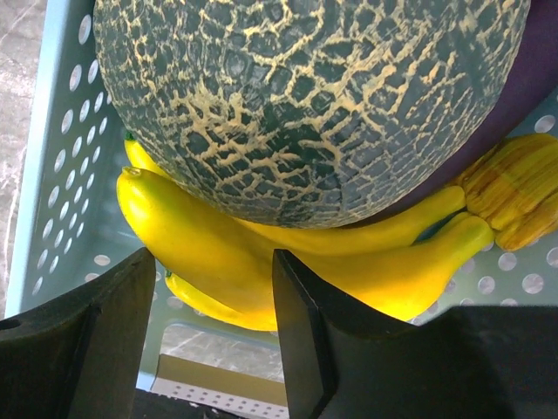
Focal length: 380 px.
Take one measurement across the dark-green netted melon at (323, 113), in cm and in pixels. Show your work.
True size ≈ 9.2 cm
Edges: (119, 113), (486, 113)
Size in the image = 486 - 119 = 367 px
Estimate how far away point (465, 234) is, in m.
0.174
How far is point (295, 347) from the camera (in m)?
0.098
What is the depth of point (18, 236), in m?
0.130
